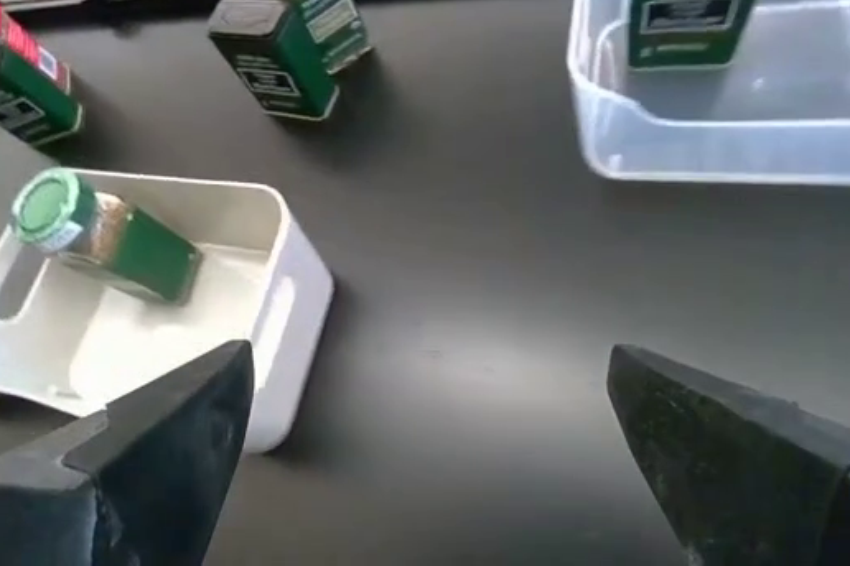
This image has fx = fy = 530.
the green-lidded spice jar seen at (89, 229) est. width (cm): 5
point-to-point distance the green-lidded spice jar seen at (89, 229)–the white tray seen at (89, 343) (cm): 13
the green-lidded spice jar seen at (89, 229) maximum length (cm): 11
